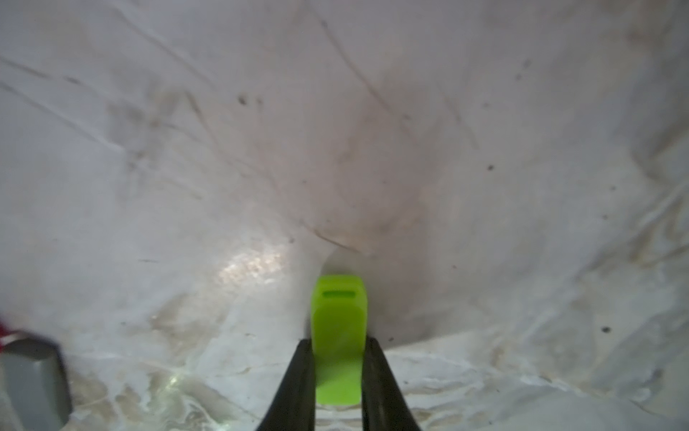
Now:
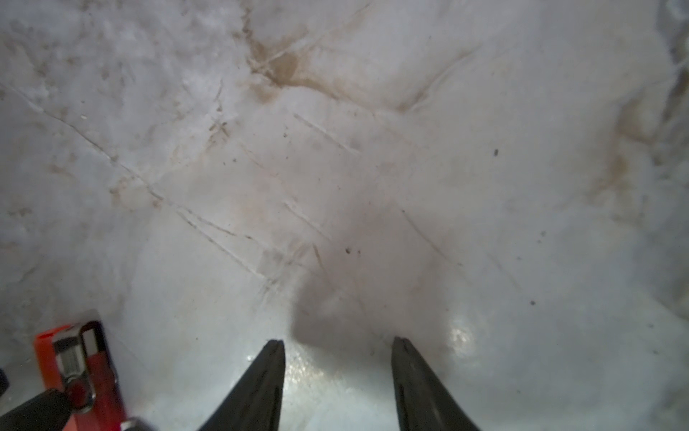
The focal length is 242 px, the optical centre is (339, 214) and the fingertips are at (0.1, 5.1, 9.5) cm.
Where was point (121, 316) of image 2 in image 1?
out of view
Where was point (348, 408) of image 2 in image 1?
[270, 298]
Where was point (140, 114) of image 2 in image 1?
out of view
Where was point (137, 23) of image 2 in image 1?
out of view
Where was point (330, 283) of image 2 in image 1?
[224, 153]
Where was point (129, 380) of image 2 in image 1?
out of view
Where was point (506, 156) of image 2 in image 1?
out of view
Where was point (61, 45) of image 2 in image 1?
out of view
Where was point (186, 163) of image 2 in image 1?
out of view
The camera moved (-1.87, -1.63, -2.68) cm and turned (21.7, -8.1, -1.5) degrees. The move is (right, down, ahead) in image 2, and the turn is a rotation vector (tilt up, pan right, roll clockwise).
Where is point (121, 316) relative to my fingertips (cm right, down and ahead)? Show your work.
In image 1: out of view, so can't triangulate
Depth by eye ≈ 12.0 cm
Right of the camera ≈ -10.9 cm
Down from the camera ≈ 4.7 cm
From the fingertips = (right, down, depth) - fingertips = (-10.9, 4.7, 12.0) - (0.1, 5.1, 9.5) = (-11.0, -0.4, 2.5) cm
Would the fingertips close on that exact spot? no
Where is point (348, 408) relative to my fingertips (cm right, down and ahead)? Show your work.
In image 1: (270, 298)
Lens distortion: small
Corrected for the turn = (270, 298) rotated by (-21.7, 8.1, 1.5) degrees = (290, 415)
Parallax in x = 290 - 348 = -58 px
Pixels from centre = 290 - 339 = -49 px
Depth = (focal length * move right - pixels from centre * move ahead) / parallax = (242 * (-1.87) - (-49) * (-2.68)) / (-58) = (-452.54 - 131.32) / (-58) = -583.86 / (-58) = 10.1 cm
Right of the camera ≈ 0.4 cm
Down from the camera ≈ 7.6 cm
From the fingertips = (right, down, depth) - fingertips = (0.4, 7.6, 10.1) - (0.1, 5.1, 9.5) = (0.3, 2.5, 0.6) cm
Would the fingertips close on that exact spot? no
